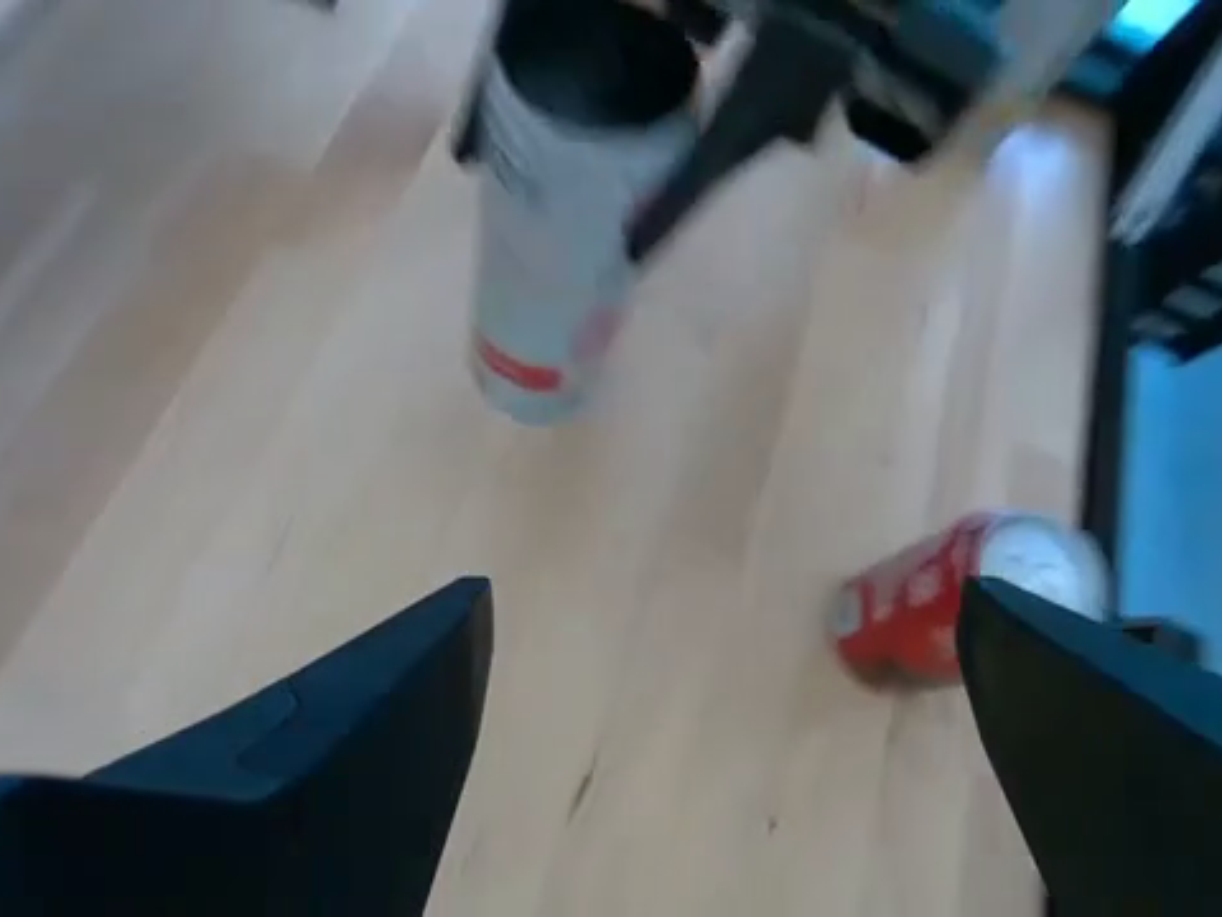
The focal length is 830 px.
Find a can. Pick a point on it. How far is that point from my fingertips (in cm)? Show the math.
Where the fingertips would meet: pixel (717, 611), depth: about 11.0 cm
Can: pixel (897, 610), depth: about 35.1 cm
Forward = object depth - fingertip depth = 35.1 - 11.0 = 24.1 cm
Right of the fingertips: about 9.9 cm
Down from the fingertips: about 4.2 cm
Distance = sqrt(forward^2 + right^2 + down^2) = sqrt(24.1^2 + 9.9^2 + 4.2^2) = 26.4 cm
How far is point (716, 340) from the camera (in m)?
0.458
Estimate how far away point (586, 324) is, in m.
0.281
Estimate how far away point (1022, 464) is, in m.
0.481
